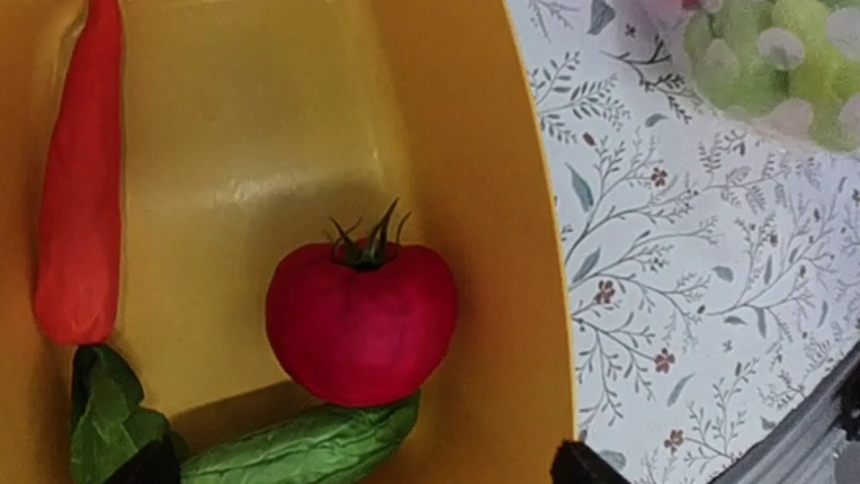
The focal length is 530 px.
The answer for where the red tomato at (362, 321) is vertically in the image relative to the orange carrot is down.
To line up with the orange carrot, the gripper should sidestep left.
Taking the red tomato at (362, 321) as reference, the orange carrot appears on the left side in the photo.
